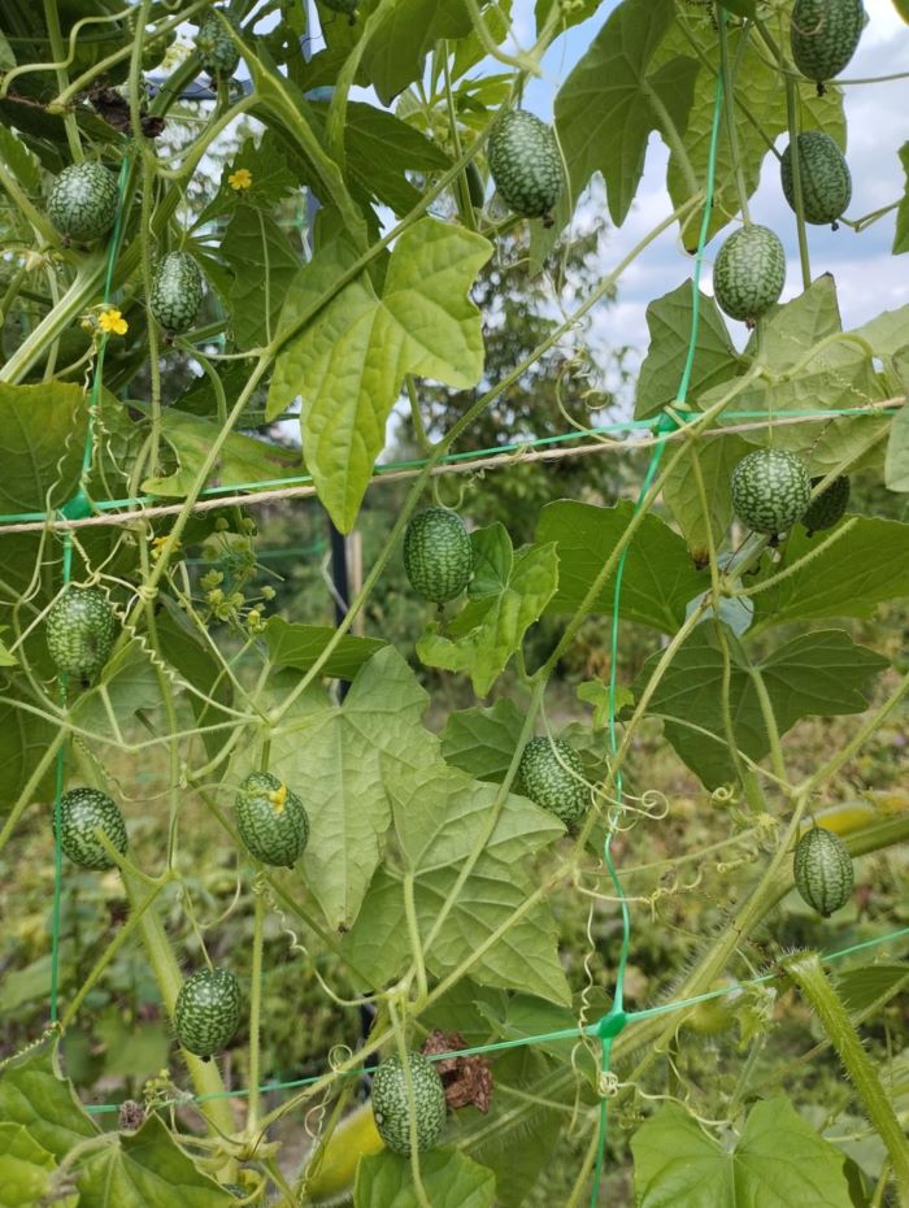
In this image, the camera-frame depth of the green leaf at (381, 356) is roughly 42 centimetres.
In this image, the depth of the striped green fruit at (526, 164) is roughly 41 centimetres.
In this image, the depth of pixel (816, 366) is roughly 45 centimetres.
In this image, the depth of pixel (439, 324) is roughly 41 centimetres.
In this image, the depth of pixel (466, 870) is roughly 44 centimetres.
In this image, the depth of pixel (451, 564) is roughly 44 centimetres.
